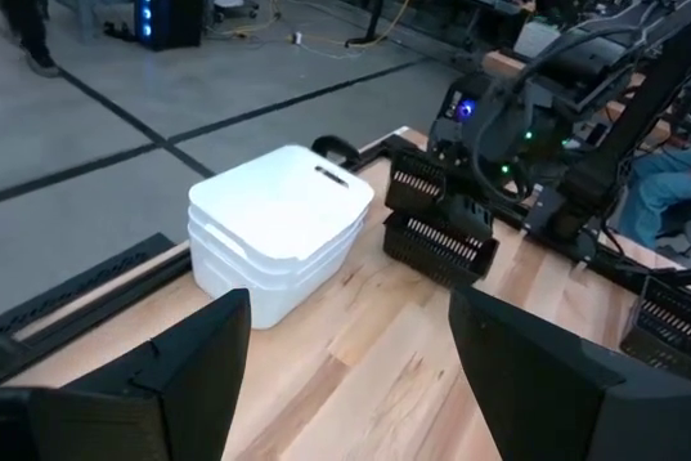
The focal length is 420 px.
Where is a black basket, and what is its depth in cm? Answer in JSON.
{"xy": [426, 242], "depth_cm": 57.5}
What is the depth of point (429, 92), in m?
3.943
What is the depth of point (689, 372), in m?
0.535
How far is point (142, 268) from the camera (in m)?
0.488
